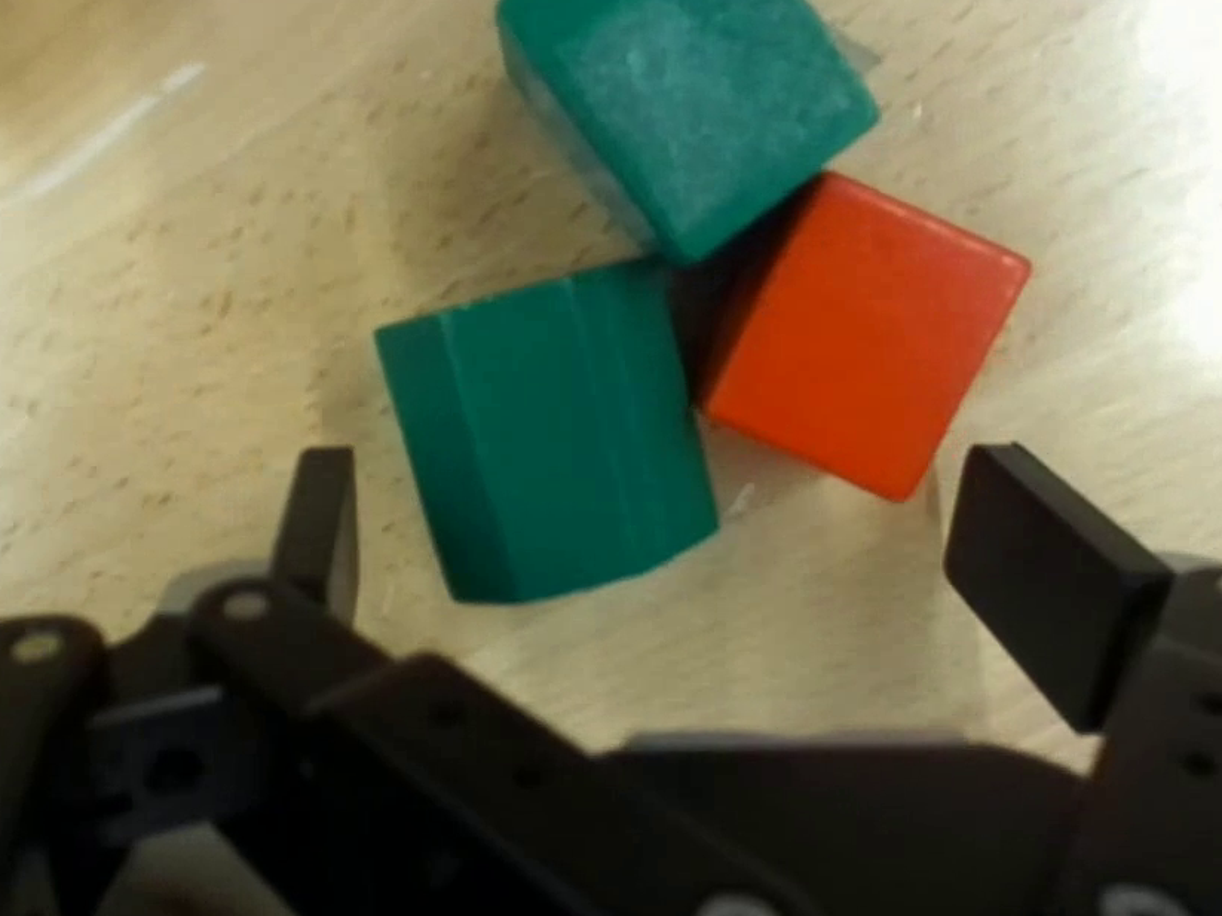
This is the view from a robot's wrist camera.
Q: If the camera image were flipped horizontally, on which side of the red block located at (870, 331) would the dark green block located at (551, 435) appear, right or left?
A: right
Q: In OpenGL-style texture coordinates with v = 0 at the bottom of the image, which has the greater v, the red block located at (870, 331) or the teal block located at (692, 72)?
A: the teal block
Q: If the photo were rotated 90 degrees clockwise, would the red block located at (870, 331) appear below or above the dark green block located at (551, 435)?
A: below
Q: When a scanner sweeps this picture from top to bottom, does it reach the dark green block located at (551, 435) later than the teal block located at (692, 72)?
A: yes
